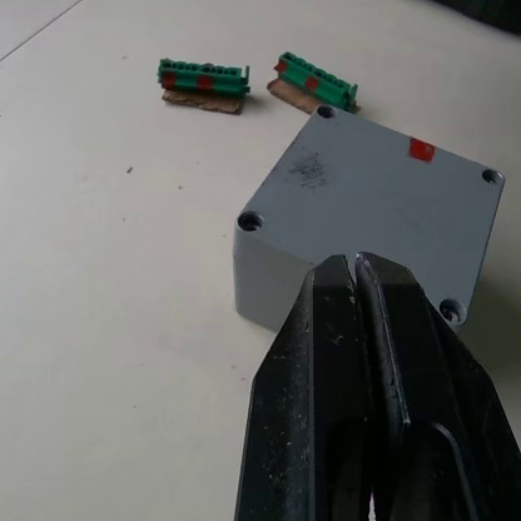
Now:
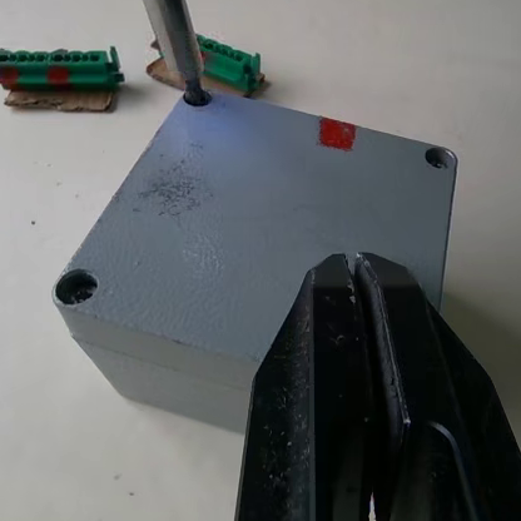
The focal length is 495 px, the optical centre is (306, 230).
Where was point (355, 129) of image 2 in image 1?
[434, 149]
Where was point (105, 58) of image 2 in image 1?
[241, 73]
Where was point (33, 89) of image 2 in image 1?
[183, 90]
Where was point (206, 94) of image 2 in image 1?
[331, 110]
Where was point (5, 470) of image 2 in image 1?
[161, 349]
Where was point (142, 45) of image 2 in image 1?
[268, 67]
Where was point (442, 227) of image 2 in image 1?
[492, 216]
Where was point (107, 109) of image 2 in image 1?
[235, 112]
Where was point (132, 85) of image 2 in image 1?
[254, 96]
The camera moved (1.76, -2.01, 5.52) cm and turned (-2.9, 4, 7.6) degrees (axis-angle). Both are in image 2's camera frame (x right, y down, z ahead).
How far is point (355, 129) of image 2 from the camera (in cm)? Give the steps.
Match in image 1: (434, 149)
Lens distortion: small
Without the rotation = (434, 149) rotated by (2.9, -4, -7.6) degrees = (386, 111)
Disparity in x = 386 - 355 = 31 px
Pixels from centre = 386 - 306 = 80 px
Depth = (focal length * move right - pixels from centre * move ahead) / disparity = (495 * 1.76 - 80 * 5.52) / 31 = (871.2 - 441.6) / 31 = 429.6 / 31 = 13.9 cm
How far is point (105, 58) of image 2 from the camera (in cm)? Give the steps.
Match in image 1: (241, 73)
Lens distortion: small
Without the rotation = (241, 73) rotated by (2.9, -4, -7.6) degrees = (181, 55)
Disparity in x = 181 - 105 = 76 px
Pixels from centre = 181 - 306 = -125 px
Depth = (focal length * move right - pixels from centre * move ahead) / disparity = (495 * 1.76 - (-125) * 5.52) / 76 = (871.2 - (-690)) / 76 = 1561.2 / 76 = 20.5 cm
